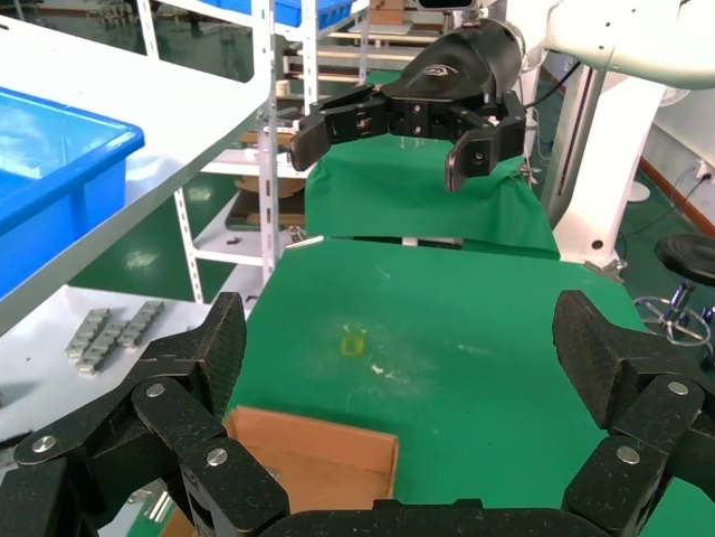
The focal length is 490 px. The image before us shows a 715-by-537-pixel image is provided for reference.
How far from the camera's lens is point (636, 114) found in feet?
5.621

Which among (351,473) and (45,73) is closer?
(351,473)

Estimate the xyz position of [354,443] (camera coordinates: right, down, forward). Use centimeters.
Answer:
(-0.3, 18.4, 50.8)

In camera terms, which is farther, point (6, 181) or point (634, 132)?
point (634, 132)

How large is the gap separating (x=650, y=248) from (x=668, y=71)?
106.83 inches

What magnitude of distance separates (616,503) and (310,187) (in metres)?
1.433

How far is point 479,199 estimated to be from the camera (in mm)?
1435

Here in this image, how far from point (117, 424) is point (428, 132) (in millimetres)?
304

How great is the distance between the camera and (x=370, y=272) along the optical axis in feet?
2.752

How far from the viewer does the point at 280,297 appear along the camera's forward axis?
2.497 ft

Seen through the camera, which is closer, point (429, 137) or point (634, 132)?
point (429, 137)

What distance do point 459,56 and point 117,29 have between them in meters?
5.541

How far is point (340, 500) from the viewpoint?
0.491 m

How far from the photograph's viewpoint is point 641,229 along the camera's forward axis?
10.043 ft

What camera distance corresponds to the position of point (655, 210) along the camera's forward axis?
330.6cm

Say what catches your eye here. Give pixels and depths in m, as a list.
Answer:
- box (320, 458): 0.527 m

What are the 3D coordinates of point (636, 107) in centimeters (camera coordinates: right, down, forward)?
(98.8, -56.9, 170.3)

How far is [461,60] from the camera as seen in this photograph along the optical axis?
364 millimetres
